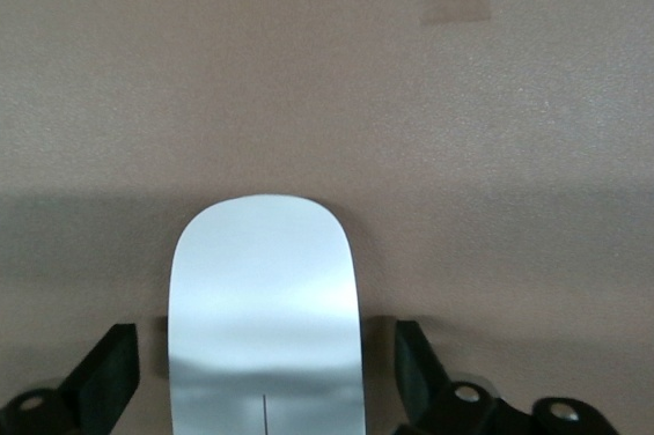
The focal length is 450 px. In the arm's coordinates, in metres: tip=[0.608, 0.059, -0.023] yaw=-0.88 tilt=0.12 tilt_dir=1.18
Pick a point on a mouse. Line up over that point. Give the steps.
Mouse: at (266, 314)
Where the gripper would land: (268, 331)
Offset right in the image ≈ 0.003 m
Offset up in the image ≈ 0.016 m
Image right, in the arm's axes = (cos(yaw), sin(yaw)) = (cos(-0.88), sin(-0.88)) = (0.637, -0.771)
Image up, in the arm's axes = (-sin(yaw), cos(yaw)) = (0.771, 0.637)
Move = offset right * image right + offset up * image up = 0.003 * (0.637, -0.771) + 0.016 * (0.771, 0.637) = (0.014, 0.008) m
New position = tip + move = (0.608, 0.059) + (0.014, 0.008) = (0.622, 0.067) m
Length of the move = sqrt(0.014^2 + 0.008^2) = 0.016 m
Lined up before moving (within 0.02 m)? 0.016 < 0.02, so yes
